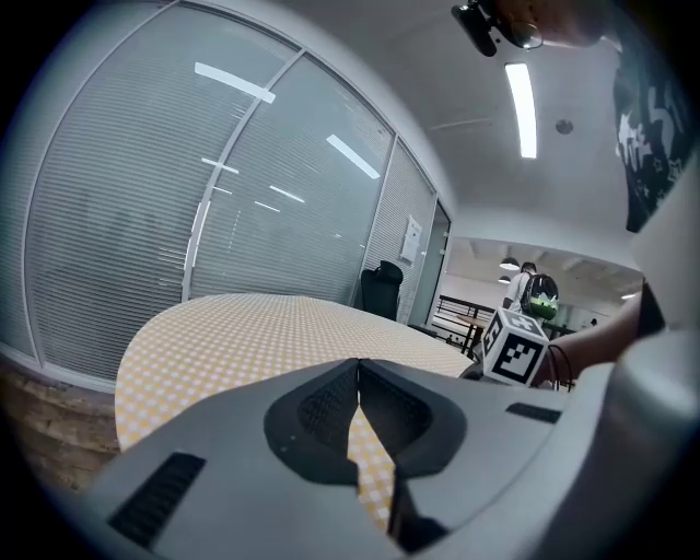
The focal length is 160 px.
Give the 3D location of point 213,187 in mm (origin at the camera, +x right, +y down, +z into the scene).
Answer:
(-628, -418, 558)

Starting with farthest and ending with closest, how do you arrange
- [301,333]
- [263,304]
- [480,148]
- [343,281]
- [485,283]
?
[485,283]
[480,148]
[343,281]
[263,304]
[301,333]

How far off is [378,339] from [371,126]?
1.543 meters

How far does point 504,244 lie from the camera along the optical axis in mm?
2342

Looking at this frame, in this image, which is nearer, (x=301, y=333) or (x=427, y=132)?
(x=301, y=333)

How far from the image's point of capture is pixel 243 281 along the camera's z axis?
2.479 ft

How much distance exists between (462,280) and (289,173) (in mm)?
3877

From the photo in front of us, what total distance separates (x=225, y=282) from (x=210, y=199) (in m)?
0.399

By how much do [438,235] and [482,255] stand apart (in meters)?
1.561

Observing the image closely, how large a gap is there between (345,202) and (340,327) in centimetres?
85.2

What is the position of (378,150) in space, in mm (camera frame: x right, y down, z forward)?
(220, -1084, 1164)

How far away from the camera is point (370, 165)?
1141mm

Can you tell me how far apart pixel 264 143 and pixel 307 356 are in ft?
3.240

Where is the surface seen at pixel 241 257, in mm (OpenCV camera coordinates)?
(-554, -111, 727)

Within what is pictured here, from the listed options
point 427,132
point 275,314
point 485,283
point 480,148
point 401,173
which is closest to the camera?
point 275,314

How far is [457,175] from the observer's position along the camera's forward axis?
8.340 ft

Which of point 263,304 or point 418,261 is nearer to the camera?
point 263,304

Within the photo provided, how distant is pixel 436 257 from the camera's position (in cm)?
262.7

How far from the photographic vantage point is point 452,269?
11.416 ft

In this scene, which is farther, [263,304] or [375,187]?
[375,187]

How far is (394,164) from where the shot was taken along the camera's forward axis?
4.335 feet

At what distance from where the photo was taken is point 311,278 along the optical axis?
40.35 inches

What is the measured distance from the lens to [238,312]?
0.451 meters
